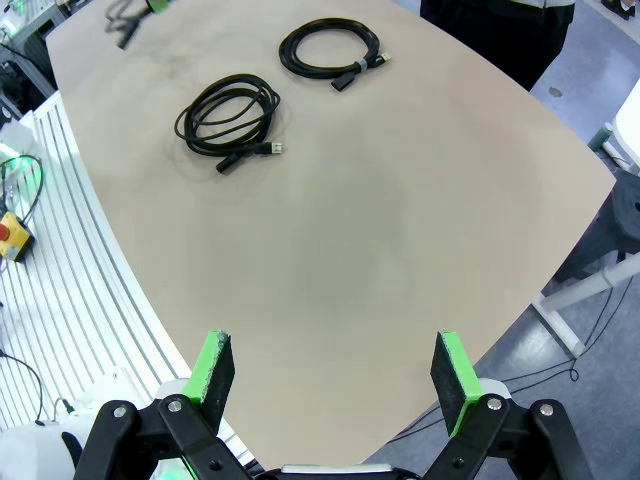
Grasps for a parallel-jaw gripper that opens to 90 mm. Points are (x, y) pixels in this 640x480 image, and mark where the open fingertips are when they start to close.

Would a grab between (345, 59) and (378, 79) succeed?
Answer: Yes

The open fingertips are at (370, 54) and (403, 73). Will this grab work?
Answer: No

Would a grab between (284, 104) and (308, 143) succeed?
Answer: No

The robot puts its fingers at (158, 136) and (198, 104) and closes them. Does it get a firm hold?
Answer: No

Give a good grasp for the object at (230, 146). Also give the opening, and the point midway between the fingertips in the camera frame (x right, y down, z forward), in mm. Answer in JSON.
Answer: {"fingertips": [[175, 140], [226, 125]], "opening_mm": 77, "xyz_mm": [-165, -157, 461]}

